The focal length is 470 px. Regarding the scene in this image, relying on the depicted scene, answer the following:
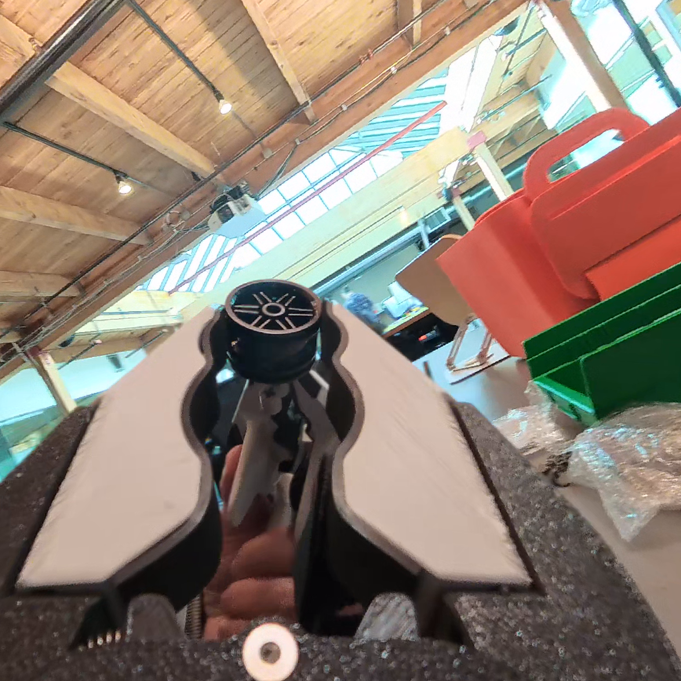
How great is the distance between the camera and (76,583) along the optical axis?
0.057m

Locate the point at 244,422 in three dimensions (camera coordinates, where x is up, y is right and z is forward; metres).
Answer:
(-0.038, -0.046, 0.208)

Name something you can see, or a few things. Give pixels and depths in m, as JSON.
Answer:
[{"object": "black spoked wheel hub", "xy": [271, 317], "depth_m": 0.132}, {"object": "orange case", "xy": [611, 215], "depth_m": 0.659}]

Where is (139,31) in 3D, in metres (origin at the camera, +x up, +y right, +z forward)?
(2.111, -1.417, 3.103)

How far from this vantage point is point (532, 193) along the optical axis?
68.3 cm

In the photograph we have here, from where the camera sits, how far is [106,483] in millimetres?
70

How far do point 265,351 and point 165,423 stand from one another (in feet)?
0.163

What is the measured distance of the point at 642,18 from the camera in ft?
18.026

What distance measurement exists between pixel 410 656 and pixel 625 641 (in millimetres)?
28

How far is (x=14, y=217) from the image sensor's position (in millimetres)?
3455

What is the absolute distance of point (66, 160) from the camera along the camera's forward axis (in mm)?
3703

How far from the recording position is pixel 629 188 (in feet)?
2.162

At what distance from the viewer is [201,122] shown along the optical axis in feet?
14.542
